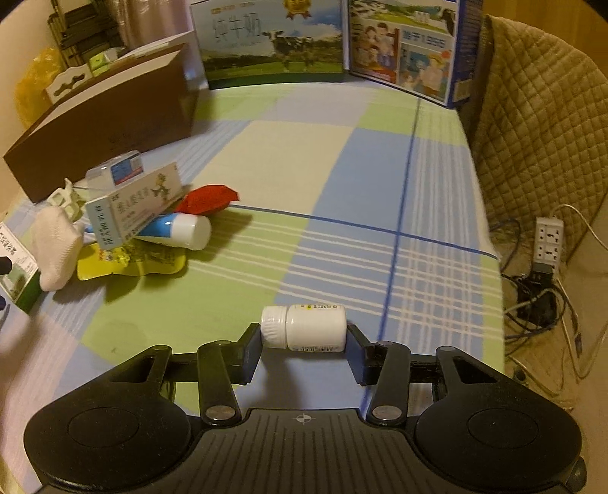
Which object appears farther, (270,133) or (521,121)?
(521,121)

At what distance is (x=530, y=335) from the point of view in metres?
0.447

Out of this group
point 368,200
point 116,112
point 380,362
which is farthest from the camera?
point 116,112

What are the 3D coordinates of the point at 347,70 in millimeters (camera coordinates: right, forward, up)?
(88, 471, 387)

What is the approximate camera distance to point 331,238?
0.226 metres

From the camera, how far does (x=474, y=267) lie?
0.198 meters

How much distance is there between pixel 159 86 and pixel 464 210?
392 millimetres

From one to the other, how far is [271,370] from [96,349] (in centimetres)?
14.8

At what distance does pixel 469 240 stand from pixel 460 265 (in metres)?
0.032

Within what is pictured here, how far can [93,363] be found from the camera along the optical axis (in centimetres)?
16.9

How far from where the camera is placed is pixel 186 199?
8.74 inches

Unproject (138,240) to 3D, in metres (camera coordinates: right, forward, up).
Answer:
(-0.144, 0.217, 0.020)

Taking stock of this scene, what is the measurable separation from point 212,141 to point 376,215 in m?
0.244

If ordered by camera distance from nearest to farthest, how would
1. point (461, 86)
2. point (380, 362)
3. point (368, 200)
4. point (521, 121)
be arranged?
point (380, 362) < point (368, 200) < point (461, 86) < point (521, 121)

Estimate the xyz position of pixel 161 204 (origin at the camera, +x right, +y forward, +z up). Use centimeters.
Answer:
(-13.0, 23.3, 5.4)

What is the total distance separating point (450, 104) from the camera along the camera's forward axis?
362 mm

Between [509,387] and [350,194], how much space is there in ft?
0.728

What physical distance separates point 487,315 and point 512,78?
0.481 m

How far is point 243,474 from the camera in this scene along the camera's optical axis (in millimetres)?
40

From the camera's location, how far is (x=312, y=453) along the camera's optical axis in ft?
0.150

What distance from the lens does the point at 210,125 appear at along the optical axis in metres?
0.375

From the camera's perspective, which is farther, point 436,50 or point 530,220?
point 530,220

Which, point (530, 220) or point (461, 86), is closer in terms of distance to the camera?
point (461, 86)
